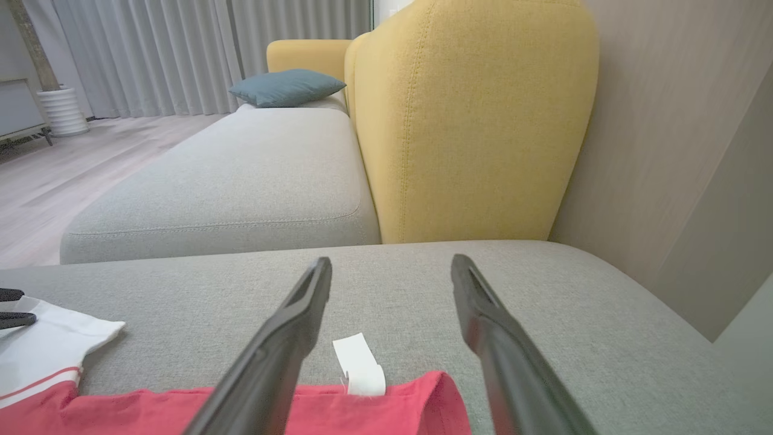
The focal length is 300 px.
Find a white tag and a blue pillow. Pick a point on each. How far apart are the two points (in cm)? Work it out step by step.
White tag: at (359, 363), depth ≈ 22.0 cm
Blue pillow: at (284, 86), depth ≈ 142.9 cm
Offset across the image ≈ 96.7 cm
Depth offset = 142.9 − 22.0 = 120.9 cm
Straight-line distance = √(offset across the image² + depth offset²) = √(96.7² + 120.9²) = 154.8 cm
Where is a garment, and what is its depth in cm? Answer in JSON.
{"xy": [120, 410], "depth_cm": 17.9}
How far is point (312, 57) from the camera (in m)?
2.363
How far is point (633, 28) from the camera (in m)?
0.379
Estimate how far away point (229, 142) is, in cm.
80.6
